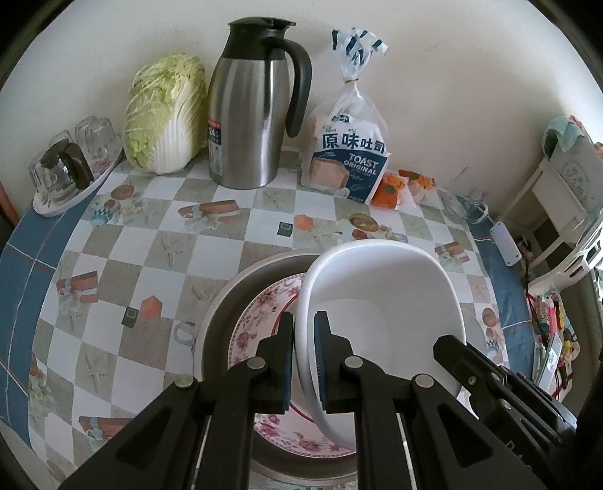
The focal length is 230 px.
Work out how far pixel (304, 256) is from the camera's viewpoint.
24.1 cm.
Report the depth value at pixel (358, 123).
28.4 cm.
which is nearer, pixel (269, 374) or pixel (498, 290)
Pixel (269, 374).
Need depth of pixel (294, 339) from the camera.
9.2 cm.
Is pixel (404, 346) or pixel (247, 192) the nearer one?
Pixel (404, 346).
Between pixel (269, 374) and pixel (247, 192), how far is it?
33.6 cm.
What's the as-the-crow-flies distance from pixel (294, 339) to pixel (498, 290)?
51.2 cm.
